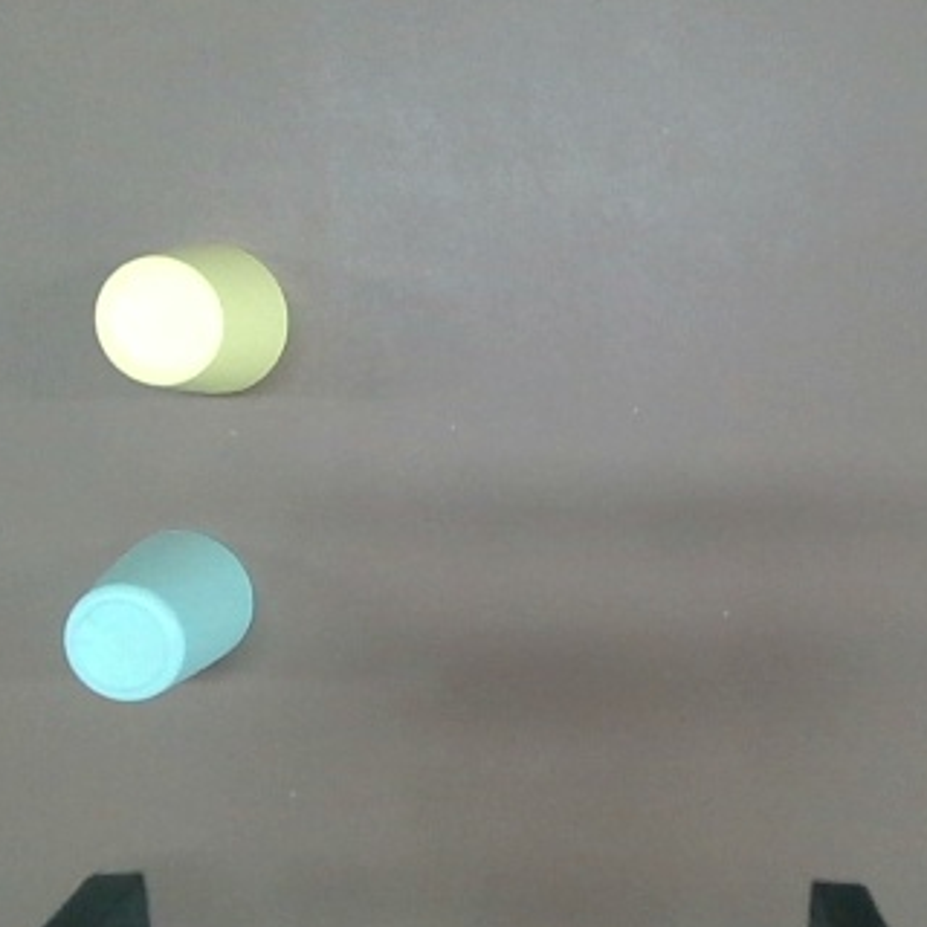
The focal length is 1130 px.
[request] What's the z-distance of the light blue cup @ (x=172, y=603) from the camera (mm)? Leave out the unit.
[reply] 516
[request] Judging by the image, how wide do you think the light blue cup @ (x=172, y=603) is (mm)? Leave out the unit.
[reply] 65
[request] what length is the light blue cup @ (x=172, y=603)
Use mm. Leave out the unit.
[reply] 99
